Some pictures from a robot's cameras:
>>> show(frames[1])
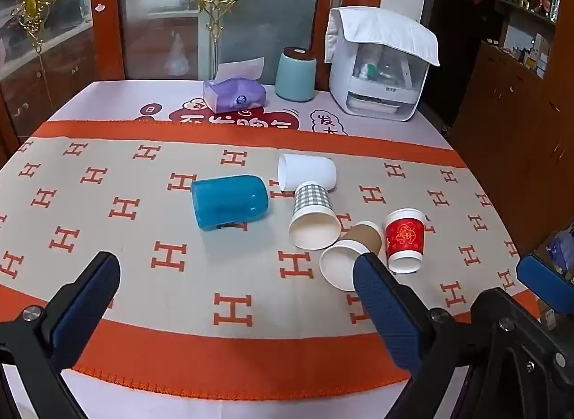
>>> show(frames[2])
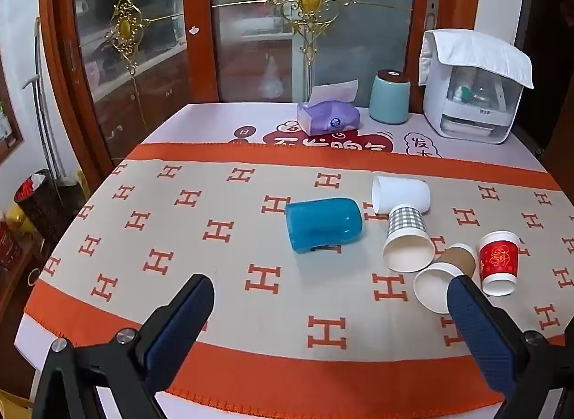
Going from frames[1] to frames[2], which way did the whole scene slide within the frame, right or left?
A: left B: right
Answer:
B
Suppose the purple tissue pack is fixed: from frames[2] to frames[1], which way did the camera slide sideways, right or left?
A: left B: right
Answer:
B
